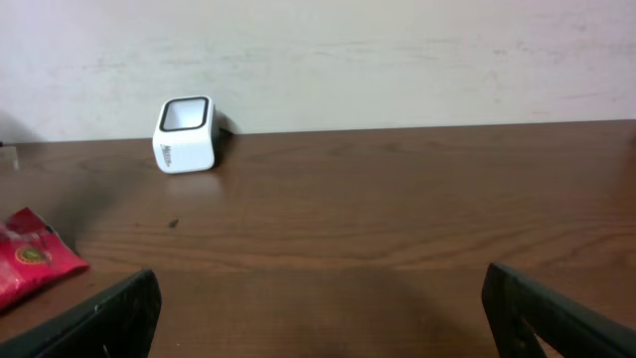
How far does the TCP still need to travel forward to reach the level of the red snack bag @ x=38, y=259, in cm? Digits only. 17.8
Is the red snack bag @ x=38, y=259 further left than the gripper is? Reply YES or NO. YES
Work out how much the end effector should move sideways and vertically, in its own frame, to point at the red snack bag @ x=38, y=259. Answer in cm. 27.2 left, 13.1 down
